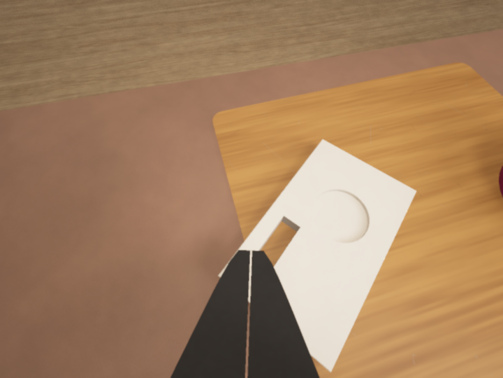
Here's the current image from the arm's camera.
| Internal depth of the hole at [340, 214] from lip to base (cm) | 0.3 |
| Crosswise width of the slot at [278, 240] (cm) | 1.4 |
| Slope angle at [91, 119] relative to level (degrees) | 0 |
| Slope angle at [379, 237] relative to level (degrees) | 0 |
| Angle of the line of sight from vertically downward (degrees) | 25 |
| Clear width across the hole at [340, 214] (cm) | 4.0 |
